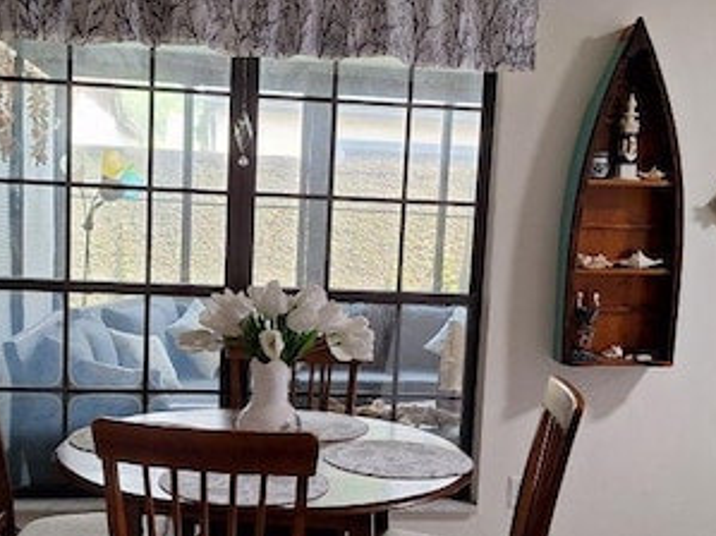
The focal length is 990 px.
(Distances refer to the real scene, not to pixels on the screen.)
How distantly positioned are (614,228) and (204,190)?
1451mm

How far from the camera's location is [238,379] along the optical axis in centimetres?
294

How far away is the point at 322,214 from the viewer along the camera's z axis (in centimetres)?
345

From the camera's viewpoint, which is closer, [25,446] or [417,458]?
[417,458]

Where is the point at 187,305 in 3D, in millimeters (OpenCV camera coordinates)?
(-589, 131, 3404)

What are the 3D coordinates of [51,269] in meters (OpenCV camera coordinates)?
(-1.04, 0.01, 3.33)

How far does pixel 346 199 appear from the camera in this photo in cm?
345

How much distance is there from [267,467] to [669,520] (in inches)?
93.4

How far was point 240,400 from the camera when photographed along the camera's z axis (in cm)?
297

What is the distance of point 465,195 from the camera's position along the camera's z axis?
11.5 ft

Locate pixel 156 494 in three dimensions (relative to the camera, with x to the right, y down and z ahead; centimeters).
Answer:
(-41, 46, 199)

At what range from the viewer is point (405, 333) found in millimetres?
3524

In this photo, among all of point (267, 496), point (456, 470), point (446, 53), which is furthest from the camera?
point (446, 53)

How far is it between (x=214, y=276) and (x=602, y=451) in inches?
60.7

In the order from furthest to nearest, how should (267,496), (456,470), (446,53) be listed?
(446,53), (456,470), (267,496)

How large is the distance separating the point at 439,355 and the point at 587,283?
584mm

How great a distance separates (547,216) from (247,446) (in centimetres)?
199

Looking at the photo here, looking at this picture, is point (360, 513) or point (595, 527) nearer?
point (360, 513)

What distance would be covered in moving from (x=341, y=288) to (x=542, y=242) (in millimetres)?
725

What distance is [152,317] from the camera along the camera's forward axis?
3.39 metres

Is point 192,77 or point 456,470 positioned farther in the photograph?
point 192,77

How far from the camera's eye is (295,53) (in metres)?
3.19

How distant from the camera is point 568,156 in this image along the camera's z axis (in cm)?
348
